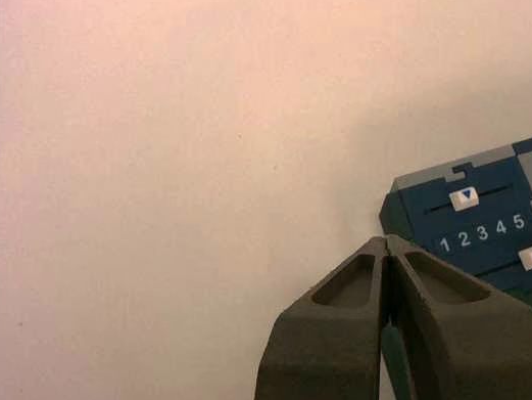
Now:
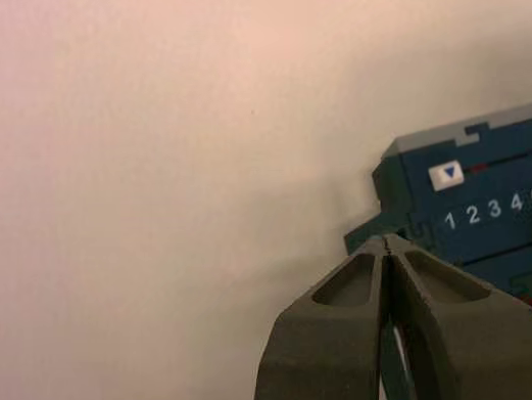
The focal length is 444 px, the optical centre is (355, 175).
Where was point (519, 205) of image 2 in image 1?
[503, 229]
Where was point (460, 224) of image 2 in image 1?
[453, 247]
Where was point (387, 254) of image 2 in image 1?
on the gripper
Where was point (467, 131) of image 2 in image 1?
[454, 170]
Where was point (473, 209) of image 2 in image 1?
[464, 234]
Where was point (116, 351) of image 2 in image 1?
[156, 382]
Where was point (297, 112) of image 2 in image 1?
[313, 166]
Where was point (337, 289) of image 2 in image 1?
on the gripper
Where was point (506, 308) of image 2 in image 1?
on the gripper
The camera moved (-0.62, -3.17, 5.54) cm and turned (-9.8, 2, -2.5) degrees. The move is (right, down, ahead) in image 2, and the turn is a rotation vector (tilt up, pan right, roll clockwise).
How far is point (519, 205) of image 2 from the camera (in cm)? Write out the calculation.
In image 1: (503, 229)
Lens distortion: small
With the camera's turn undone = (503, 229) rotated by (9.8, -2, 2.5) degrees = (484, 159)
Disparity in y = 159 - 205 = -46 px
Pixels from centre = 159 - 175 = -16 px
Depth = (focal length * move down - pixels from centre * move ahead) / disparity = (444 * (-3.17) - (-16) * 5.54) / (-46) = (-1407.48 - (-88.64)) / (-46) = -1318.84 / (-46) = 28.7 cm
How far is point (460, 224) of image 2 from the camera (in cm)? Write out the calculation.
In image 1: (453, 247)
Lens distortion: small
With the camera's turn undone = (453, 247) rotated by (9.8, -2, 2.5) degrees = (434, 174)
Disparity in y = 174 - 224 = -50 px
Pixels from centre = 174 - 175 = -1 px
Depth = (focal length * move down - pixels from centre * move ahead) / disparity = (444 * (-3.17) - (-1) * 5.54) / (-50) = (-1407.48 - (-5.54)) / (-50) = -1401.94 / (-50) = 28.0 cm
